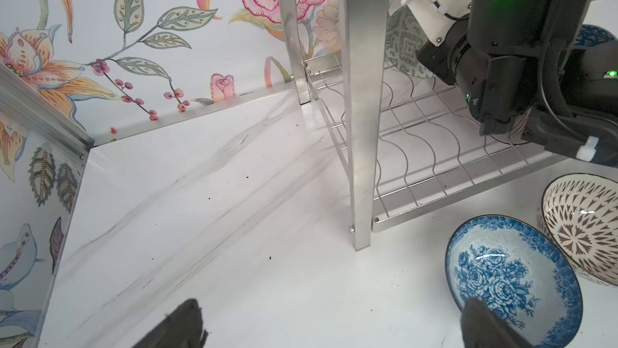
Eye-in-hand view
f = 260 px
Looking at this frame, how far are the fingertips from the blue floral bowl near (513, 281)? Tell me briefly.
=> About 28.7 cm.
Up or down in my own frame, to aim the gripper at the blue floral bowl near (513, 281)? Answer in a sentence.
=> To aim directly at the blue floral bowl near (513, 281), the end effector must shift, in its own frame, down.
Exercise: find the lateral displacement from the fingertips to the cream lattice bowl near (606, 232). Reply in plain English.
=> 31.5 cm right to line up with the cream lattice bowl near (606, 232).
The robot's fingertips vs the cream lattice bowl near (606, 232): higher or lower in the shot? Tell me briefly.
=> The robot's fingertips are lower in the shot.
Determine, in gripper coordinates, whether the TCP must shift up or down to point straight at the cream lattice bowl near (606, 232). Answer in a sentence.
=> For pointing at the cream lattice bowl near (606, 232), the required vertical shift in the end effector's frame is down.
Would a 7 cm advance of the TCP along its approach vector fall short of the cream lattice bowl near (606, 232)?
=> Yes
